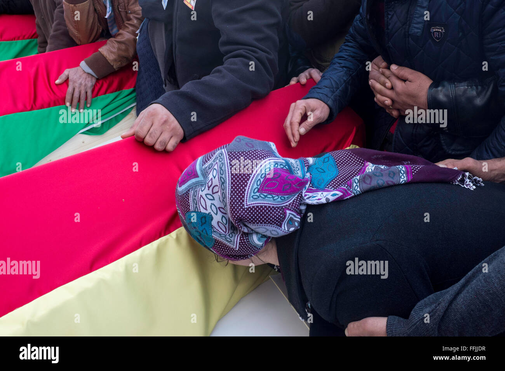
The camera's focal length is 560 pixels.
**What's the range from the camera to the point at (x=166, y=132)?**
approximately 51.2 in

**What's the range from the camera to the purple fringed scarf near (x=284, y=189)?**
approximately 42.1 in

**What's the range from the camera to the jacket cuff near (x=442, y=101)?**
approximately 50.4 in

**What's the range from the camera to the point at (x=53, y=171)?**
approximately 48.0 in

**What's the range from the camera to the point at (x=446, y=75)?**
approximately 50.7 in

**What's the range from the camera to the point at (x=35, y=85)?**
approximately 73.3 in

